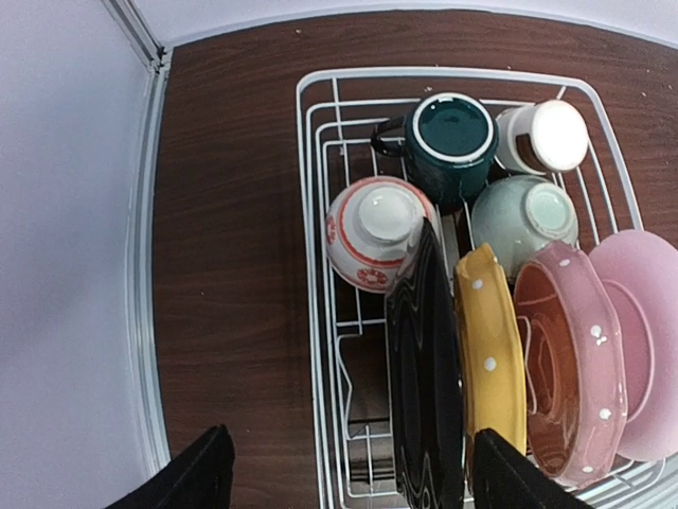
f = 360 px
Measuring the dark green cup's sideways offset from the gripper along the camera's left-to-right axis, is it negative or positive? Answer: positive
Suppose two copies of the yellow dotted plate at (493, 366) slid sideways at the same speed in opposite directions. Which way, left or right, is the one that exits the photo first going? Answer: right
